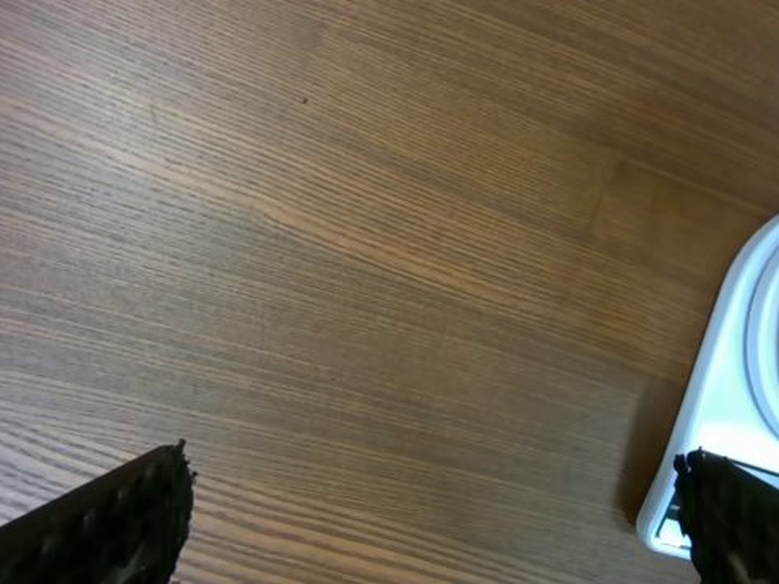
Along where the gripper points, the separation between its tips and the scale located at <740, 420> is 14.9 cm.
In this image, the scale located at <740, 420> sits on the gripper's right.
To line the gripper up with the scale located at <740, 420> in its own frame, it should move 15.5 cm right and 11.0 cm down.
